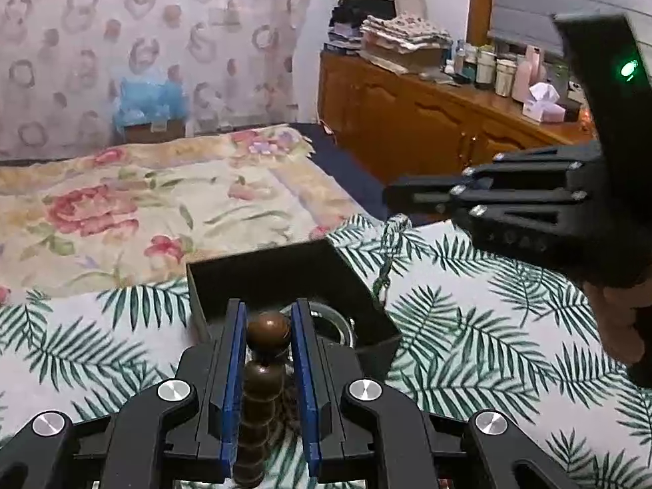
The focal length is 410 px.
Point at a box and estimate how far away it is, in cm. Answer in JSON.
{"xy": [264, 278], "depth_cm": 35.3}
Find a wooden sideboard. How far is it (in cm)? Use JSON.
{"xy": [401, 124], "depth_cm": 175.2}
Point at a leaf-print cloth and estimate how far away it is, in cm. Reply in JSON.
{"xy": [501, 334], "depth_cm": 33.4}
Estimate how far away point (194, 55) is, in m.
1.988
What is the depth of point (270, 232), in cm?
98.4
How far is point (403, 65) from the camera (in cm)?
170.8
